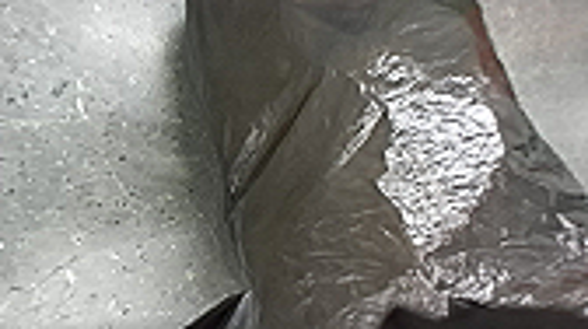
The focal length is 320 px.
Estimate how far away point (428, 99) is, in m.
0.164
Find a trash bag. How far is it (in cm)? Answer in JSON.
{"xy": [407, 204], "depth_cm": 15.5}
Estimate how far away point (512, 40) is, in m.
0.591
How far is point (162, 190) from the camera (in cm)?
30.1
